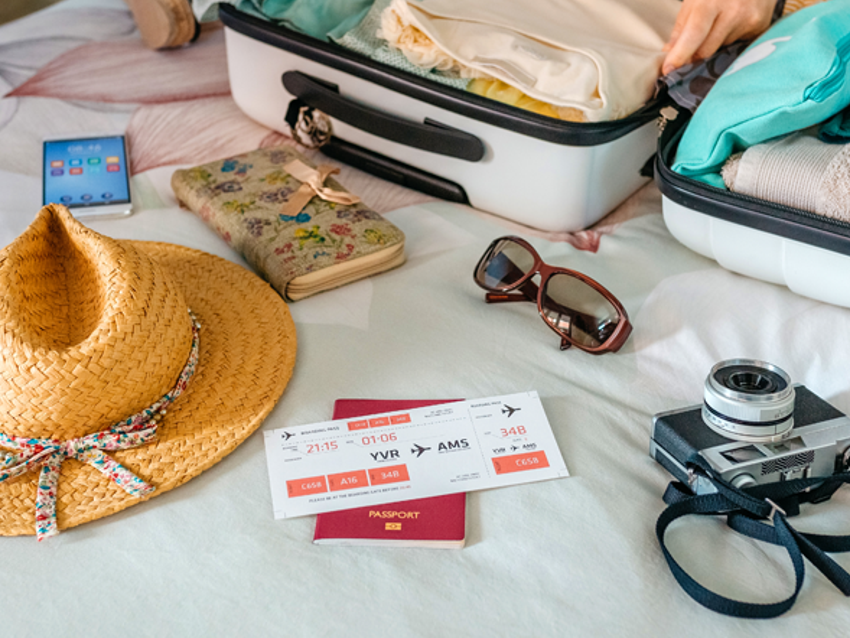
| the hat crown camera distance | 1.018 m |
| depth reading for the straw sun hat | 0.947 m |
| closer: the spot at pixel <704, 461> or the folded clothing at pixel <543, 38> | The spot at pixel <704, 461> |
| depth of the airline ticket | 1.002 m |
